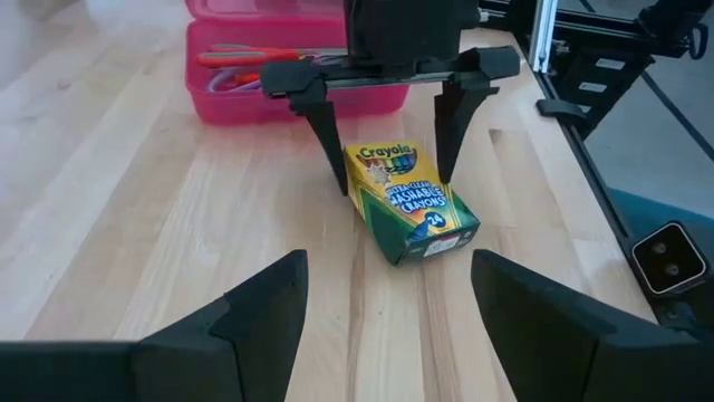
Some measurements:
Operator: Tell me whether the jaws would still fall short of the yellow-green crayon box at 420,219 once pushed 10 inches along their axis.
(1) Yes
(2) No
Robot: 2
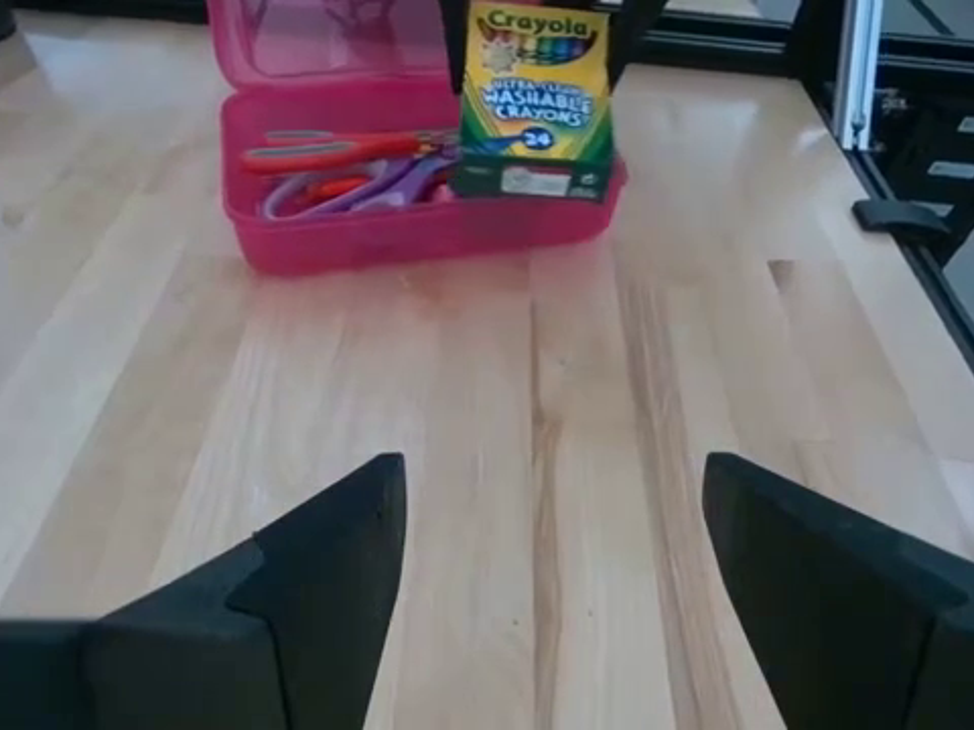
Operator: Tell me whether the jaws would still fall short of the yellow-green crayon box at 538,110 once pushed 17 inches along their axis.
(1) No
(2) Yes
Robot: 1
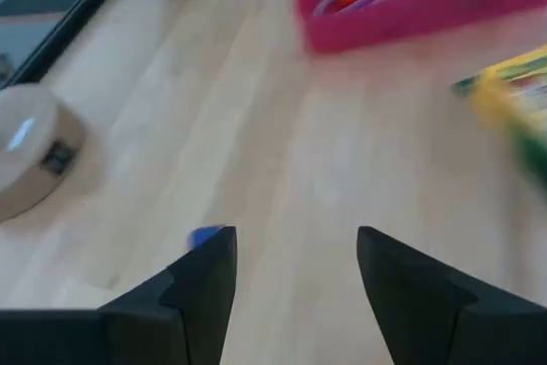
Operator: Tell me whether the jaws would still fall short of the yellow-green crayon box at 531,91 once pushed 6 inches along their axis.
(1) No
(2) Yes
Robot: 1
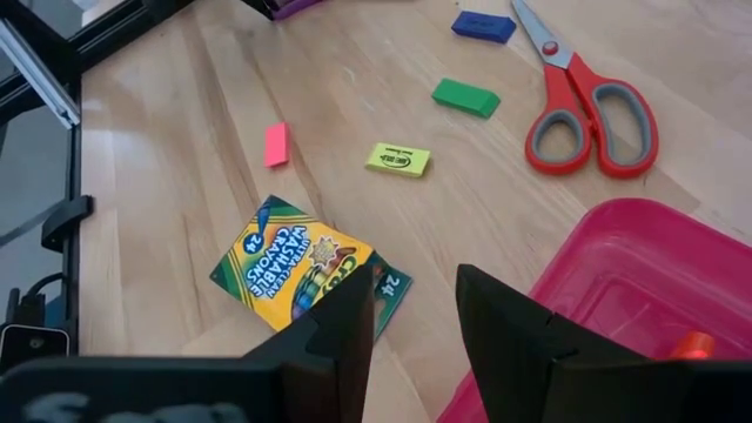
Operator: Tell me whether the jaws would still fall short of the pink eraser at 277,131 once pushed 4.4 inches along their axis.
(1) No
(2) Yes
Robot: 2
